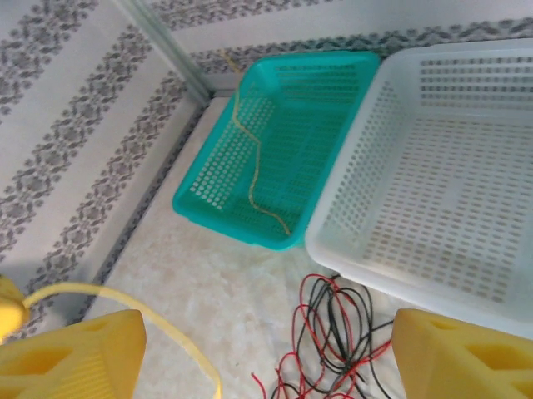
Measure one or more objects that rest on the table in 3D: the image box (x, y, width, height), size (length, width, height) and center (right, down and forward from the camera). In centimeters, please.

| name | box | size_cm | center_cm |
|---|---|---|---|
| teal plastic basket | [173, 52, 206, 198] | [34.7, 25.7, 10.7] | [2.7, -7.9, 57.3] |

